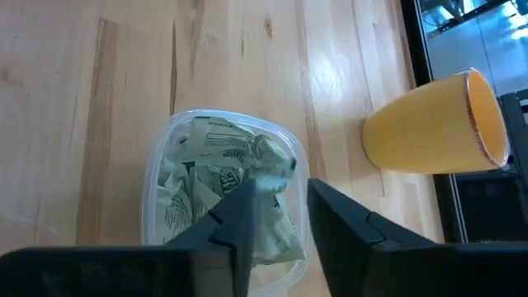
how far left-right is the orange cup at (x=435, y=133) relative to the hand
right by 0.130 meters
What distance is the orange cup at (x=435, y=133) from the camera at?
0.218 meters
